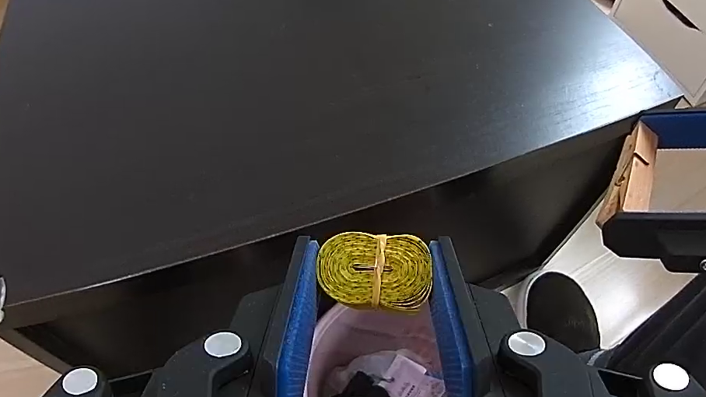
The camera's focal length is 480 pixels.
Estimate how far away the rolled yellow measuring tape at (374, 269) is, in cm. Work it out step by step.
Actual span: about 1.9 cm
Opposite edges: (372, 308), (376, 234)
Apparent span = sqrt((376 - 372)^2 + (308 - 234)^2) = 74 px
Depth = focal length * actual span / apparent span = 480 * 1.9 / 74 = 12.3 cm
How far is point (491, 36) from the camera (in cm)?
40.1
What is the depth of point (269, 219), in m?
0.261
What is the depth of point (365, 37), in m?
0.377
